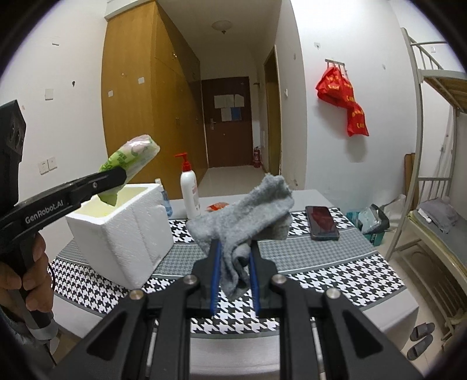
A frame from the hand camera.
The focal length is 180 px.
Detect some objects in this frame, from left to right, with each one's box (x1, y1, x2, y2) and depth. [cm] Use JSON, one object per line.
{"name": "white foam box", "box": [66, 184, 173, 289], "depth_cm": 25.9}
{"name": "wooden wardrobe", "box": [102, 1, 208, 199], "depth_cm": 118.6}
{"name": "white pump bottle", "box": [175, 153, 201, 219], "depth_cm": 49.2}
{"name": "orange snack packet", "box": [206, 202, 229, 212], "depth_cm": 56.2}
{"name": "red fire extinguisher", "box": [253, 146, 261, 168], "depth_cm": 382.8}
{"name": "black smartphone", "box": [305, 206, 339, 241], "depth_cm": 42.8}
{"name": "red plastic bag", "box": [316, 67, 369, 137], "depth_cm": 99.1}

